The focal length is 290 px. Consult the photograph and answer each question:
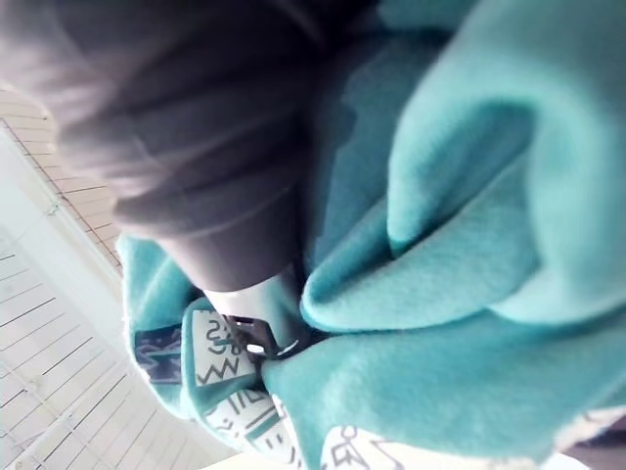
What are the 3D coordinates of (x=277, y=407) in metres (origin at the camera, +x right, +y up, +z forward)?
(-0.006, -0.039, 0.071)

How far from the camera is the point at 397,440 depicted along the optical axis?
0.171ft

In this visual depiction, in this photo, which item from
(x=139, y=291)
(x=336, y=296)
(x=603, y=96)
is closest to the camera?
(x=603, y=96)

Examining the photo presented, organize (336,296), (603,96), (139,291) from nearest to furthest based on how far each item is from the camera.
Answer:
(603,96), (336,296), (139,291)

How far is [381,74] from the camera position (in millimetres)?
47

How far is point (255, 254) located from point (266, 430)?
46 mm

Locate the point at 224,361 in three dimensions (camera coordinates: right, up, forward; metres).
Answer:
(-0.020, -0.030, 0.075)

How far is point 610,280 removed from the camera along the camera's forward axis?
40mm

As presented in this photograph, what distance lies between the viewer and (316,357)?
0.206 ft

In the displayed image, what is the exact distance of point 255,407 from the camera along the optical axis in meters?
0.07

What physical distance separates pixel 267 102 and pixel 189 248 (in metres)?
0.03

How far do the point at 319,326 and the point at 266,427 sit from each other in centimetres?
3.2

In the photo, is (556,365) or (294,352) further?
(294,352)

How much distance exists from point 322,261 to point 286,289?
1.2 cm

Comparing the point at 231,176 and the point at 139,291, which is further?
the point at 139,291

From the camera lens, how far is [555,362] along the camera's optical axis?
0.143 feet

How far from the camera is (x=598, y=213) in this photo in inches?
1.53

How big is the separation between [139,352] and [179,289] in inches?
0.95

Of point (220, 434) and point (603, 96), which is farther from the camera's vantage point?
point (220, 434)

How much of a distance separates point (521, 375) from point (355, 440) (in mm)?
32

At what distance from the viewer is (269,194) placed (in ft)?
0.17

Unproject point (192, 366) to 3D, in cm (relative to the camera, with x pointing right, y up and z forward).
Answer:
(-2.8, -3.1, 7.5)

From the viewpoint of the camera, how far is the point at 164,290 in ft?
0.31
